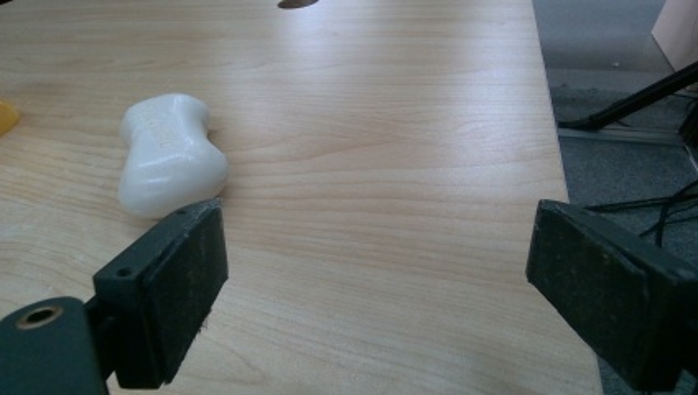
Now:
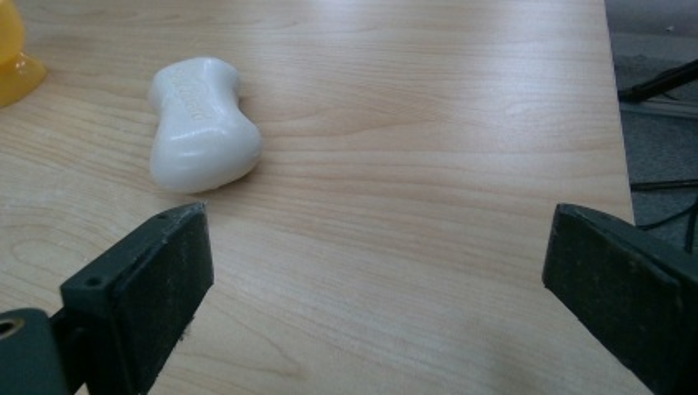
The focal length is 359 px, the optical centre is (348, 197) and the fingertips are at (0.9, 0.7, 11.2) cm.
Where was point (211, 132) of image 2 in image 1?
[178, 158]
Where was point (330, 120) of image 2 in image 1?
[294, 147]
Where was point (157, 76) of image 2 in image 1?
[128, 112]
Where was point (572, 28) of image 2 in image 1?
[512, 59]
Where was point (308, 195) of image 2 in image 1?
[273, 214]
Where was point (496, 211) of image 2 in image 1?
[449, 218]
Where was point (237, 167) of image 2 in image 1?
[204, 190]
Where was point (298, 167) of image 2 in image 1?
[264, 189]
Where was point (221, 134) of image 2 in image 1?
[188, 159]
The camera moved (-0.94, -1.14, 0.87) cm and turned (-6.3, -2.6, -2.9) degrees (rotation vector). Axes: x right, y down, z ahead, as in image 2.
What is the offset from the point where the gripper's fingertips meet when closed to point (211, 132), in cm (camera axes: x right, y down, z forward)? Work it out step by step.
Same point in image 1: (178, 158)
Lens distortion: small
Corrected for the turn = (178, 158) rotated by (6.3, 2.6, 2.9) degrees = (198, 110)
Disparity in y = 110 - 132 = -22 px
Pixels from centre = 110 - 197 = -87 px
Depth = (focal length * move down - pixels from centre * move ahead) / disparity = (359 * (-1.14) - (-87) * 0.87) / (-22) = (-409.26 - (-75.69)) / (-22) = -333.57 / (-22) = 15.2 cm
Right of the camera = (x - centre x) * depth / focal length = (211 - 348) * 15.2 / 359 = -5.8 cm
Down from the camera = (y - centre y) * depth / focal length = (132 - 197) * 15.2 / 359 = -2.8 cm
Offset = (right, down, depth) - fingertips = (-5.8, -2.8, 15.2) - (0.9, 0.7, 11.2) = (-6.7, -3.5, 4.0) cm
Would the fingertips close on that exact spot? no
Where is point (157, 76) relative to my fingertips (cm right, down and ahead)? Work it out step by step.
Same point in image 1: (128, 112)
Lens distortion: small
Corrected for the turn = (128, 112) rotated by (6.3, 2.6, 2.9) degrees = (148, 61)
Disparity in y = 61 - 76 = -15 px
Pixels from centre = 61 - 197 = -136 px
Depth = (focal length * move down - pixels from centre * move ahead) / disparity = (359 * (-1.14) - (-136) * 0.87) / (-15) = (-409.26 - (-118.32)) / (-15) = -290.94 / (-15) = 19.4 cm
Right of the camera = (x - centre x) * depth / focal length = (157 - 348) * 19.4 / 359 = -10.3 cm
Down from the camera = (y - centre y) * depth / focal length = (76 - 197) * 19.4 / 359 = -6.5 cm
Offset = (right, down, depth) - fingertips = (-10.3, -6.5, 19.4) - (0.9, 0.7, 11.2) = (-11.2, -7.2, 8.2) cm
Would the fingertips close on that exact spot? no
